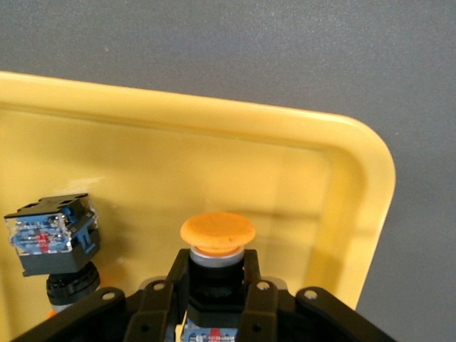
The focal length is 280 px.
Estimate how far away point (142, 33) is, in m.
0.148
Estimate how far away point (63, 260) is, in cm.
15.6
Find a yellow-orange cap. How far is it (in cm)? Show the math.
Location: (217, 232)
Edges: (180, 234), (255, 234)
Span in pixels = 255 − 180 = 75 px
Physical span ≈ 3.8 cm
Depth = focal length × physical span ÷ span in pixels = 280 × 3.8 ÷ 75 = 14.2 cm
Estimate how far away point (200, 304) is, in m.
0.137
